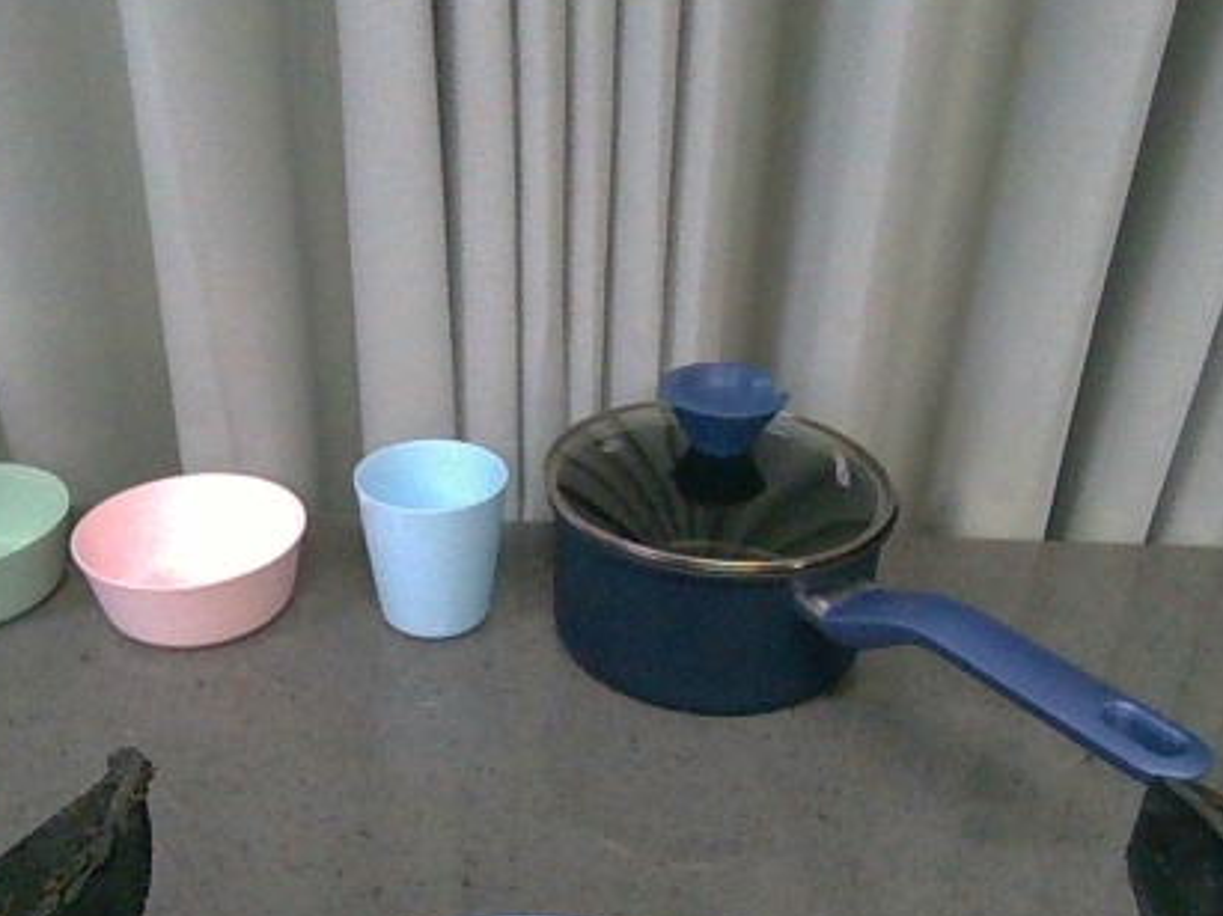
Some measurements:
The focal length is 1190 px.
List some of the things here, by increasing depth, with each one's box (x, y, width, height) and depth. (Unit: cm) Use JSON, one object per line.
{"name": "dark blue saucepan", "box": [545, 363, 666, 419], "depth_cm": 51.9}
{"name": "light blue cup", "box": [354, 440, 155, 199], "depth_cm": 55.8}
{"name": "pink bowl", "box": [71, 473, 235, 175], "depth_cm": 65.8}

